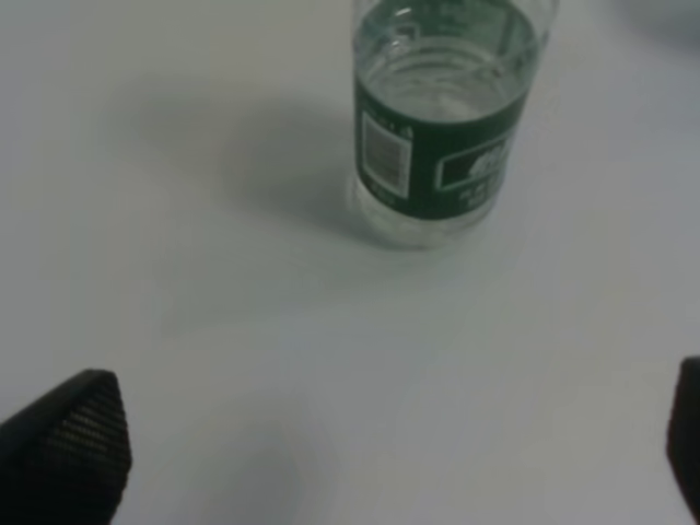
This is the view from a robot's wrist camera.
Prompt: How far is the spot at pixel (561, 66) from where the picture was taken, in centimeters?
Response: Estimated at 29.3 centimeters.

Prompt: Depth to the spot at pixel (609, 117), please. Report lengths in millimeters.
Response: Roughly 276 millimeters.

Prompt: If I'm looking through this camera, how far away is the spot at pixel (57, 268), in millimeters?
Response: 226 millimeters.

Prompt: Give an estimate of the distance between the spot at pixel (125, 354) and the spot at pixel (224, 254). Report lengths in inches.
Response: It comes to 1.9 inches.

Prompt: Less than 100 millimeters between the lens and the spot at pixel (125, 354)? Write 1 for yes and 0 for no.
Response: 0

